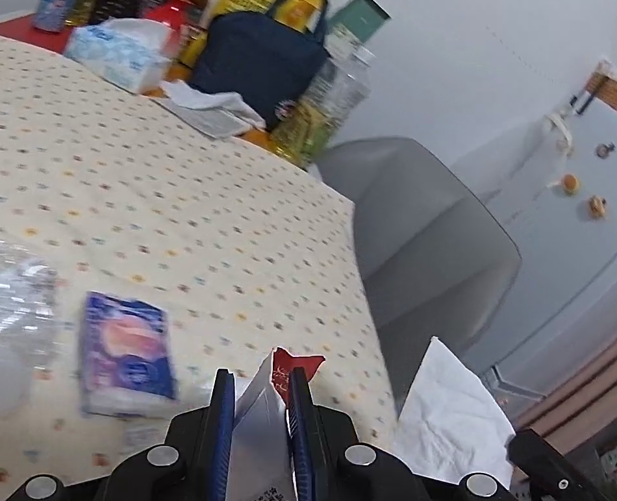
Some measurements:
Find the distance between the point at (104, 472) and the camera. Answer in a sentence. Answer: The range from the camera to the point at (104, 472) is 16.1 cm.
Give me the depth of the point at (134, 250). Answer in a sentence. Answer: The point at (134, 250) lies at roughly 29.2 cm from the camera.
Find the real distance, not the image one, between the point at (104, 472) and the point at (99, 184). Answer in a sentence. Answer: Measured point to point, the point at (104, 472) and the point at (99, 184) are 24.9 cm apart.
the depth at the point at (136, 130)? Answer in a sentence. Answer: The distance from the camera to the point at (136, 130) is 42.5 cm.
For this image, is the point at (99, 184) less than 20 cm away from the camera? Answer: No
Between the point at (137, 35) and the point at (134, 250), what's the distance? Answer in a sentence. Answer: Between the point at (137, 35) and the point at (134, 250), the distance is 37.2 cm.
How far into the scene is the point at (137, 35), counting from the camera? Answer in a sentence. Answer: The camera sees the point at (137, 35) at a depth of 47.2 cm.
what is distance between the point at (315, 324) and the point at (139, 39)
Answer in a sentence. Answer: The straight-line distance between the point at (315, 324) and the point at (139, 39) is 45.4 cm.
